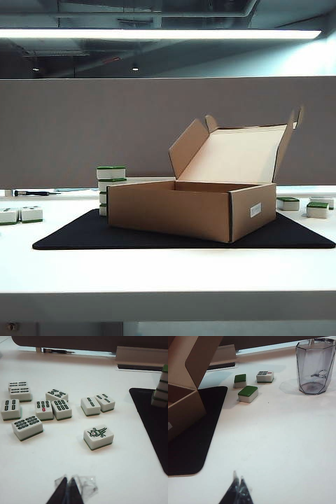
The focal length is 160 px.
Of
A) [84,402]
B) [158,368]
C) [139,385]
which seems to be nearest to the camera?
[84,402]

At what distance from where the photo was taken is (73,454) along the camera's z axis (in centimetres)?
26.0

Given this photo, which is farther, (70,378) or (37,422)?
(70,378)

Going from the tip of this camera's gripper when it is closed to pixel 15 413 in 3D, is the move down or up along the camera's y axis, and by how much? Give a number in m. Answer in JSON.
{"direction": "up", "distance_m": 0.050}

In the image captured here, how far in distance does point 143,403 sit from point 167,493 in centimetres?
23.0

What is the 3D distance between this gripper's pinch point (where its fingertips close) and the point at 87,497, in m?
0.128

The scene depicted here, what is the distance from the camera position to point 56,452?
260 mm

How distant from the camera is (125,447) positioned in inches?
10.97

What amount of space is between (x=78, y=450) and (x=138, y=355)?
0.536m

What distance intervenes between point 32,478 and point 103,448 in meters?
0.122

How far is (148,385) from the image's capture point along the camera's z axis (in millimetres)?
488

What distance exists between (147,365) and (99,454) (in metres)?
0.511

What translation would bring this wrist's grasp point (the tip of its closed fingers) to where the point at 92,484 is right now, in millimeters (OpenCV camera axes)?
(21, 52, 125)

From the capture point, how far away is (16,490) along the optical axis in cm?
20.8

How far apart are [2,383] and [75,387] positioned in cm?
19.9

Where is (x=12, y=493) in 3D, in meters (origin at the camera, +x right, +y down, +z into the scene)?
(-0.092, 0.094, 0.204)

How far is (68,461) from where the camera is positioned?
0.248 meters

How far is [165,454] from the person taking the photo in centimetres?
26.9

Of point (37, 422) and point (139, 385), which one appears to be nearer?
point (37, 422)

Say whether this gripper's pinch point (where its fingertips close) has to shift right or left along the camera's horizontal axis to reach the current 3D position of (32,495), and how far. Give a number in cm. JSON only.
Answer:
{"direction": "left", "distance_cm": 5.7}

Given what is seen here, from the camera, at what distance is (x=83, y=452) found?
264mm

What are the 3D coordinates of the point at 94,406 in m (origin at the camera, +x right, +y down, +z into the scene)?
(0.021, -0.028, 0.337)

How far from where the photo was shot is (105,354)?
2.365 ft

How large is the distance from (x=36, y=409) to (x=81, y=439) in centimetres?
10.9

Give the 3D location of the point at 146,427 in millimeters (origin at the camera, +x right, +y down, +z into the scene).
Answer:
(126, 15, 324)

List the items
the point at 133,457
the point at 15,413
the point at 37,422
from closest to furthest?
the point at 133,457, the point at 37,422, the point at 15,413

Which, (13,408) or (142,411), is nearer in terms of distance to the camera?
(13,408)
